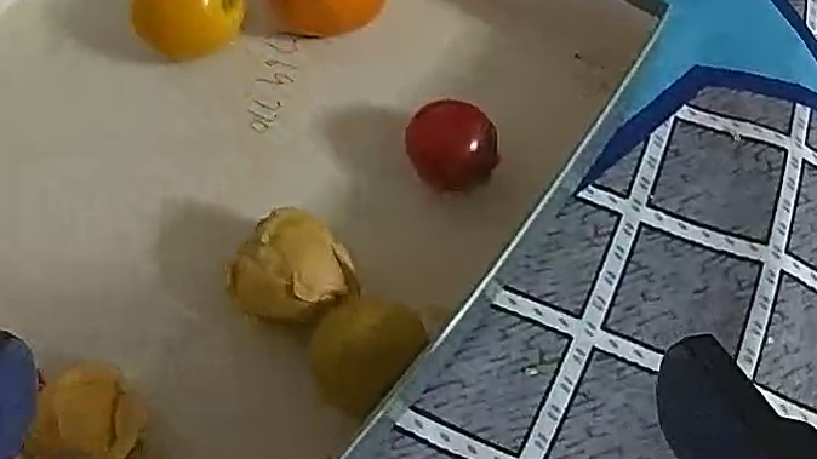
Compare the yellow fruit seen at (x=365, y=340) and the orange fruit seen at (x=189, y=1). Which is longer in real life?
orange fruit
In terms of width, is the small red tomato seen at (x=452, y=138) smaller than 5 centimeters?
yes
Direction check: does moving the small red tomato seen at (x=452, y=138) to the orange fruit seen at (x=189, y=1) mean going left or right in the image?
left
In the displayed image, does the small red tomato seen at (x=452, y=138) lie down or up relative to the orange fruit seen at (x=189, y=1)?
down
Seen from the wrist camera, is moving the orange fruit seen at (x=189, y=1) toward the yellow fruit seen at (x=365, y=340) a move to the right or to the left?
right
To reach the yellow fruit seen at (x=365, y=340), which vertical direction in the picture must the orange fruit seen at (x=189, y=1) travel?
down
